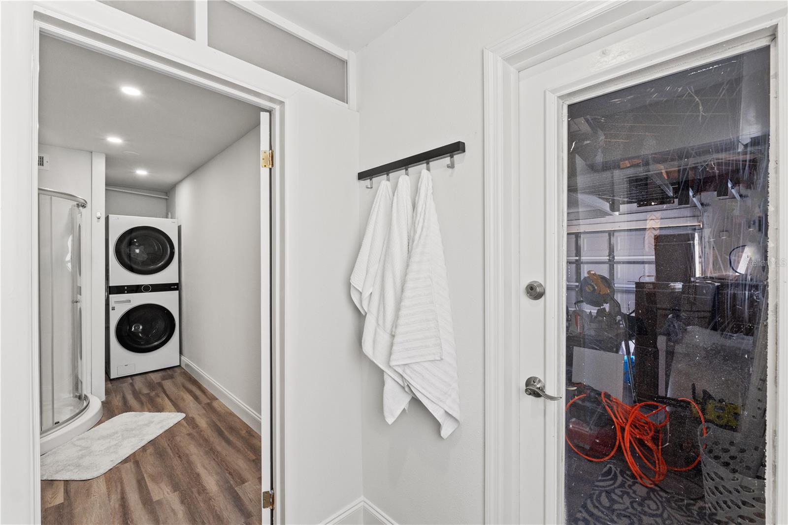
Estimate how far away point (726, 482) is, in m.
0.956
